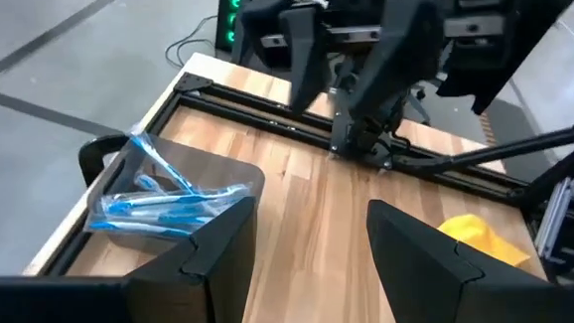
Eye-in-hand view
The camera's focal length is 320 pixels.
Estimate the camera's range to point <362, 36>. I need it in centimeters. approx. 22.7 cm
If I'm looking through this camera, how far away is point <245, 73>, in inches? approx. 29.2 in
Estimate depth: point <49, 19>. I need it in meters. approx. 2.124 m
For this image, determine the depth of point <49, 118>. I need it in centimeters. approx. 160.0 cm
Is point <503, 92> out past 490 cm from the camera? no
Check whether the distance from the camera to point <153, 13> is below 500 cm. yes
